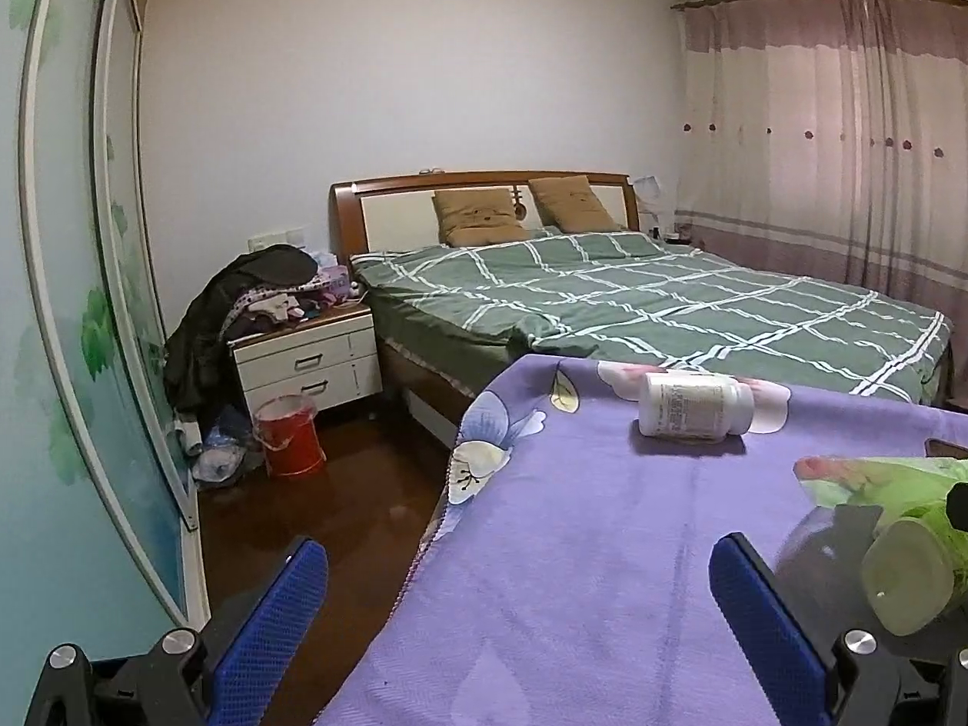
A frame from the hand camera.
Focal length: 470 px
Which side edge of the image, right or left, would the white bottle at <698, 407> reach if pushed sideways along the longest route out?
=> Left
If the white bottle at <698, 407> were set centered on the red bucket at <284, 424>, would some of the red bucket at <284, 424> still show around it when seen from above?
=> Yes
